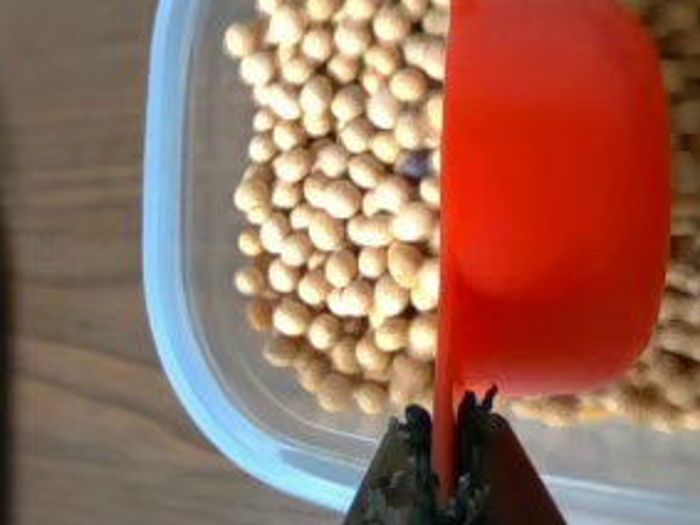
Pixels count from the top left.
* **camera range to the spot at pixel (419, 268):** 15 cm
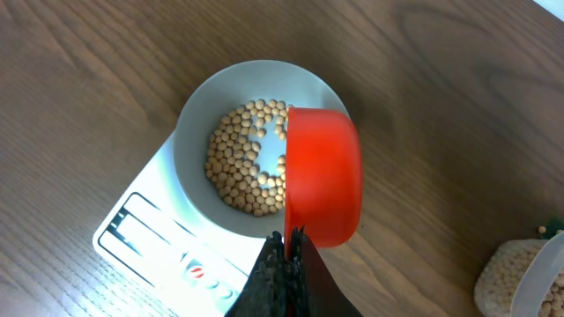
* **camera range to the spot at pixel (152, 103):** 27 cm
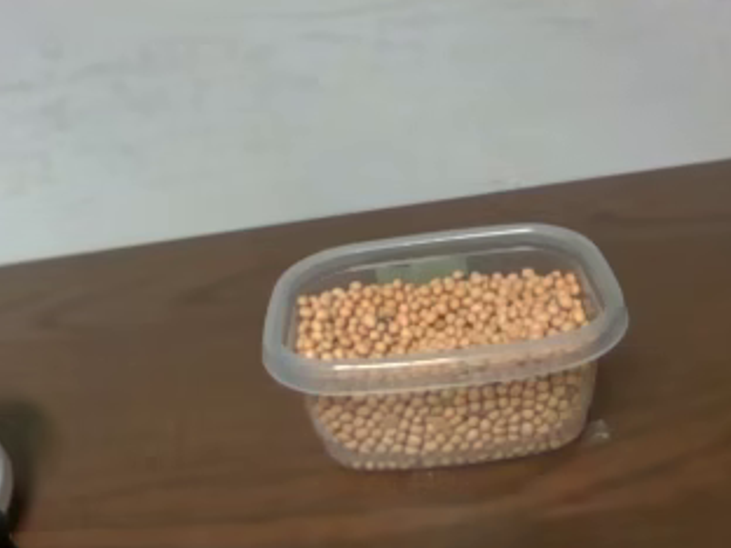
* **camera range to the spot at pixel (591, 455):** 34 cm
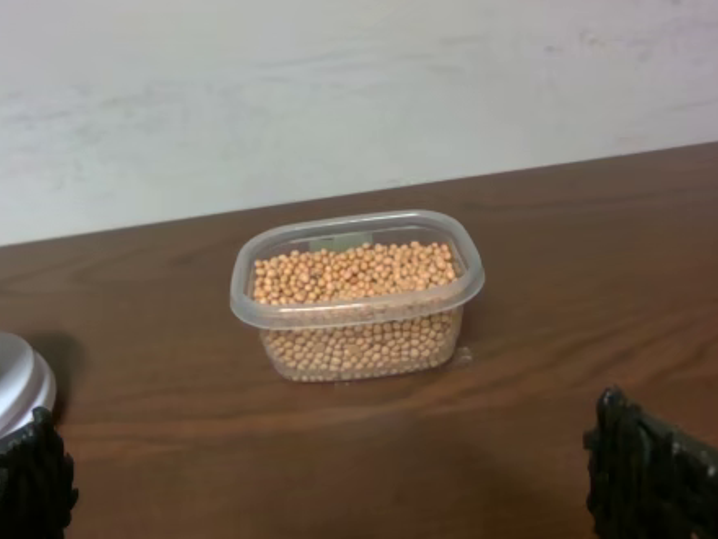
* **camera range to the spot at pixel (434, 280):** 35 cm
